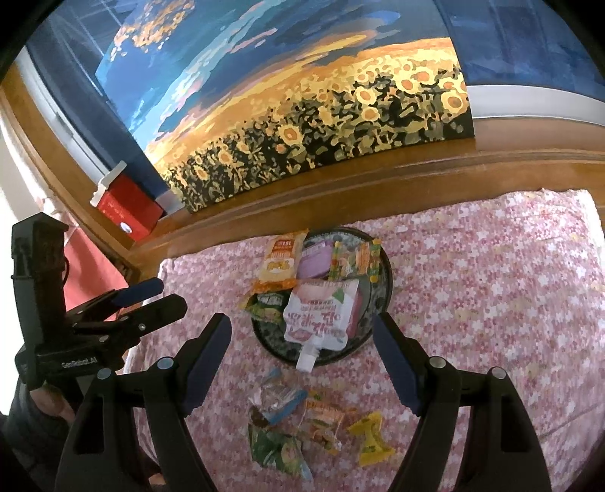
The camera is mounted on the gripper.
| Euclidean the surface at <366, 349>–the surface at <184, 282> | 15.2 in. |
| the surface at <184, 282> range from camera | 17.2 in. |
| nearest to cam (the surface at <219, 343>|the surface at <284, 305>) | The surface at <219, 343>. |
